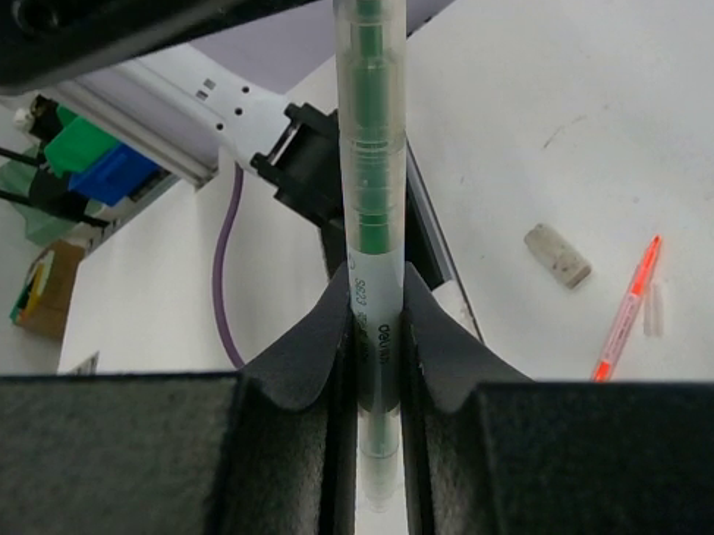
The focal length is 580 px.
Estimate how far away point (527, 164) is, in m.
0.486
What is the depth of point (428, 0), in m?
0.713
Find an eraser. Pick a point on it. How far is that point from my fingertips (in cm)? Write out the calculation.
Where the fingertips would meet: pixel (380, 261), depth: about 14.9 cm
Eraser: pixel (551, 249), depth: about 42.1 cm
Ahead = object depth - fingertip depth = 42.1 - 14.9 = 27.2 cm
Right of the fingertips: about 12.3 cm
Down from the fingertips: about 2.4 cm
Total distance = sqrt(ahead^2 + right^2 + down^2) = sqrt(27.2^2 + 12.3^2 + 2.4^2) = 29.9 cm
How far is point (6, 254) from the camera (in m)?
2.521
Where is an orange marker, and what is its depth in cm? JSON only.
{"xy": [639, 286], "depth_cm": 37.6}
